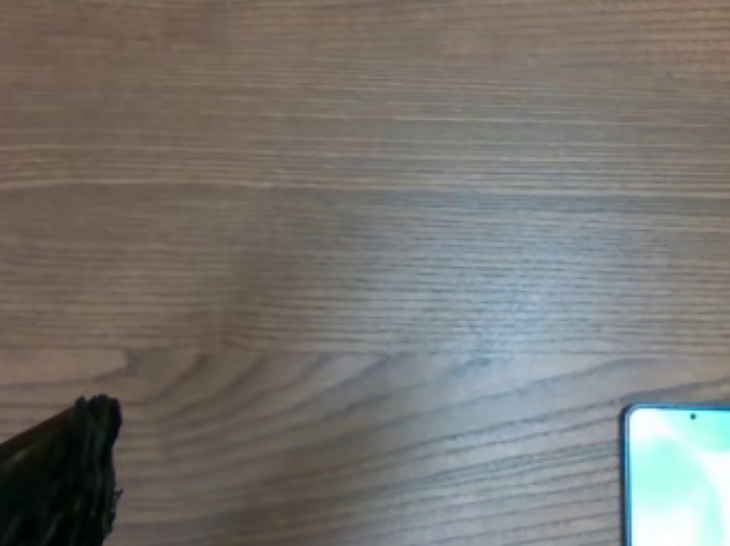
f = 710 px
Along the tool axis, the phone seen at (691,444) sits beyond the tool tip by 21.1 centimetres.
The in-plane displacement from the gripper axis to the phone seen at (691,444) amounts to 12.5 centimetres right and 21.2 centimetres down.
